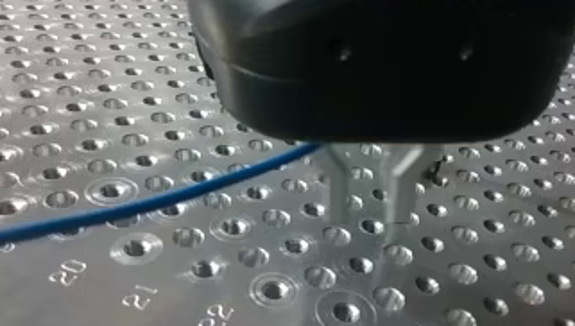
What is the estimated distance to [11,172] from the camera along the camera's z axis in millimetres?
175

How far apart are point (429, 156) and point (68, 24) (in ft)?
0.632

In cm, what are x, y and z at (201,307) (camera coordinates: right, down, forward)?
(-2.2, 3.6, 13.8)

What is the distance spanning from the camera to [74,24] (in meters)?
0.286

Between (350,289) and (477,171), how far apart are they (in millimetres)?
94

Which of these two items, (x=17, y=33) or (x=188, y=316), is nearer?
(x=188, y=316)

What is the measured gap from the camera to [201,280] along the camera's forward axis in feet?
0.478

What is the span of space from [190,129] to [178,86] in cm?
3.8

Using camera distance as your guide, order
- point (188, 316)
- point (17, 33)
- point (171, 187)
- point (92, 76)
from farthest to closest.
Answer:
point (17, 33) → point (92, 76) → point (171, 187) → point (188, 316)

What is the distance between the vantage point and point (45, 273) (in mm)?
141

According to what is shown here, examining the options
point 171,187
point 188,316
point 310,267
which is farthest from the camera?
point 171,187

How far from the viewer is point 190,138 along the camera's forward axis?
207 mm

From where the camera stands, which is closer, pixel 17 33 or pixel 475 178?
pixel 475 178

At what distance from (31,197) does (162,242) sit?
4.2cm

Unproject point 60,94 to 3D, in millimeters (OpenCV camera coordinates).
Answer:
(-90, -27, 226)

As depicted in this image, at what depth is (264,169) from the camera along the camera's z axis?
0.196 m

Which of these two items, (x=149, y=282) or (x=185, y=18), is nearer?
(x=149, y=282)

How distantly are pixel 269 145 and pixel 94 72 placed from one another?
0.293 feet

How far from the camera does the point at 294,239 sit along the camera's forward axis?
0.165 meters

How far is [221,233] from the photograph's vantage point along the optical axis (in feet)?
0.534

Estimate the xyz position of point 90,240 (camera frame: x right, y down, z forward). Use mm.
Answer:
(-54, 21, 154)

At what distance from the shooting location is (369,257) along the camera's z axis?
0.162 meters

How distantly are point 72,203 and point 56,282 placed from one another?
0.107ft
